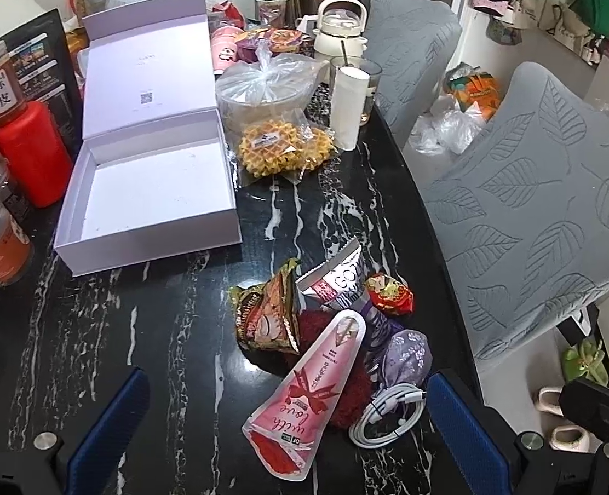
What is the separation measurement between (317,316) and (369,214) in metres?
0.199

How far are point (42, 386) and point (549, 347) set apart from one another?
1.586 m

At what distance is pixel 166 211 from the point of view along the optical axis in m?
0.411

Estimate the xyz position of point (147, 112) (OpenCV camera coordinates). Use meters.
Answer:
(-0.235, -0.211, 0.445)

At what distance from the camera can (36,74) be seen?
1.155 ft

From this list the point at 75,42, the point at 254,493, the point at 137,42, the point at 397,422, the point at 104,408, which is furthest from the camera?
the point at 75,42

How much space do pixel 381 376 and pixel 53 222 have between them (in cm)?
47.9

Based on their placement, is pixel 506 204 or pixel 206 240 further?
pixel 506 204

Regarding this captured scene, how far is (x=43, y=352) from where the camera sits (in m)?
0.283

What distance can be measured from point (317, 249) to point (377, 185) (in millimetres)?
149

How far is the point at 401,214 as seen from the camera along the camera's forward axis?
439 mm

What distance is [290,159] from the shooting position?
0.438 metres

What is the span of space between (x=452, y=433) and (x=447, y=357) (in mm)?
271

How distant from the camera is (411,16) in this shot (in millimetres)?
683

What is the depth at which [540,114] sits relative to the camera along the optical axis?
465 millimetres

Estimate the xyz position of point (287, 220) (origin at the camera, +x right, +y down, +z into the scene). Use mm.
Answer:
(-21, -34, 418)

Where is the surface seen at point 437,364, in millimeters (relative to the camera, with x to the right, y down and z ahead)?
(141, 120, 319)

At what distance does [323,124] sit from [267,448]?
0.496 metres

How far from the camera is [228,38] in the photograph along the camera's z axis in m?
0.594

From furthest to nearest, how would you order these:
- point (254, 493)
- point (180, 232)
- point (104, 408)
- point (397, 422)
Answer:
point (180, 232)
point (397, 422)
point (254, 493)
point (104, 408)

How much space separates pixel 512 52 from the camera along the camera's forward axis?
155.8 cm
